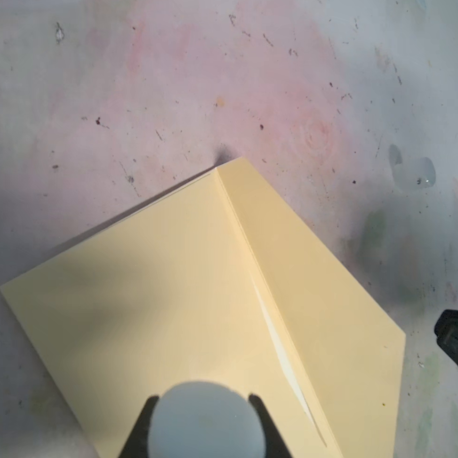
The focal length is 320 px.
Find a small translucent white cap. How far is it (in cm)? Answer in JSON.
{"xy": [221, 454], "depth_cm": 6.4}
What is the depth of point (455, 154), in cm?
39.8
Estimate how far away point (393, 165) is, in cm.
29.3
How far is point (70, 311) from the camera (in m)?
0.121
